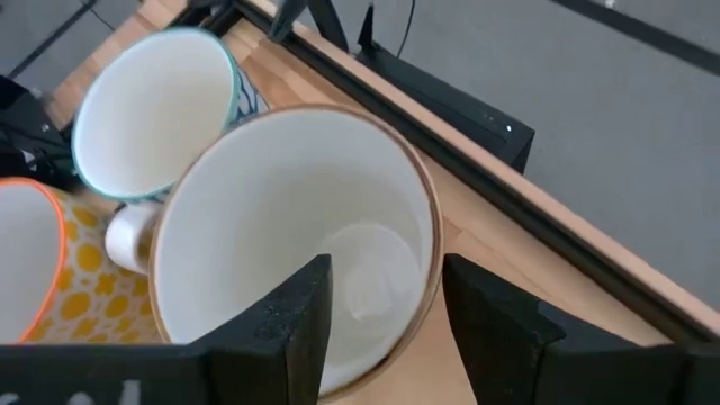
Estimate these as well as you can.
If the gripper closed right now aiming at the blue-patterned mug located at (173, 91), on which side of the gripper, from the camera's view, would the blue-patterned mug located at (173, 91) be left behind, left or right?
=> left
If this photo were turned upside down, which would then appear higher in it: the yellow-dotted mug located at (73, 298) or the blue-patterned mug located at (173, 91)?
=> the yellow-dotted mug
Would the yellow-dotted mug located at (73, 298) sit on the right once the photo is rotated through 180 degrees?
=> yes
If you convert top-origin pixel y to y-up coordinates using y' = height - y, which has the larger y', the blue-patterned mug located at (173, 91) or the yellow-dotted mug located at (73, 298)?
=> the blue-patterned mug
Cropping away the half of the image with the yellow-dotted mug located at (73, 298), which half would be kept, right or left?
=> right
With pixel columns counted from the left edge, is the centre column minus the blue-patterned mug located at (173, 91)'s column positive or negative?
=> positive
